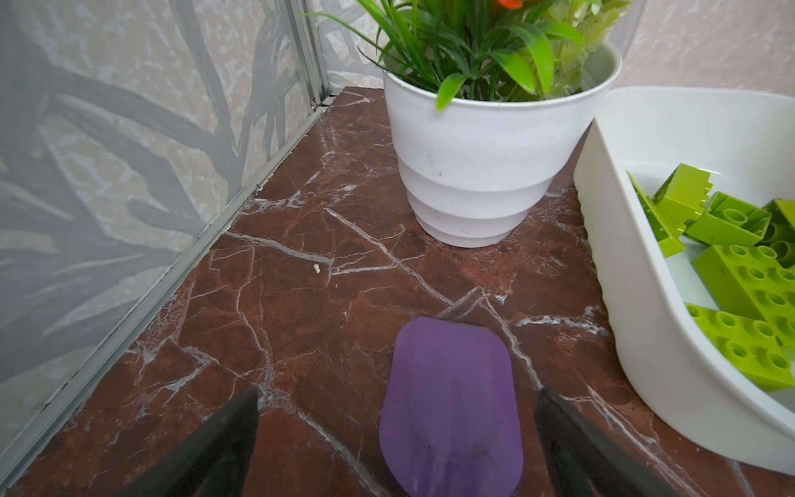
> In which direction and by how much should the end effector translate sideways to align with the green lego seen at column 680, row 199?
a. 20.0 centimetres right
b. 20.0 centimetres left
a
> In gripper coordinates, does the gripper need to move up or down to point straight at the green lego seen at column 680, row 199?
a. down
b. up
b
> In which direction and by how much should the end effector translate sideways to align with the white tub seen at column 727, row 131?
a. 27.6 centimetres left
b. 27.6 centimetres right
b
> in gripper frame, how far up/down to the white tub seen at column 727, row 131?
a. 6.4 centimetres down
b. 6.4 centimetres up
b
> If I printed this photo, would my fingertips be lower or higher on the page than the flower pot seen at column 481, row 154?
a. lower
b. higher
a
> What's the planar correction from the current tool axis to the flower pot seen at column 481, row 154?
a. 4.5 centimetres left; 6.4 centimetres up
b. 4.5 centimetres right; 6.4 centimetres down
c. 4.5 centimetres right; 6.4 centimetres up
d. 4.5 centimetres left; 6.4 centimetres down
c
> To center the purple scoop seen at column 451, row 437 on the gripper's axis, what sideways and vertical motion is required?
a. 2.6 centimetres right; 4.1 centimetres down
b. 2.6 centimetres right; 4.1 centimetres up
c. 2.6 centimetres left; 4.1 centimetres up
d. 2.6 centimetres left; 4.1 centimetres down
a
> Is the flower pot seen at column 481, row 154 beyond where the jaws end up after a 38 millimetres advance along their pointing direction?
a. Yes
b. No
a
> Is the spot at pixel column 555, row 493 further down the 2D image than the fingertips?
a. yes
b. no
a
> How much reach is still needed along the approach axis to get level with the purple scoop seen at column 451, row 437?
1.5 centimetres
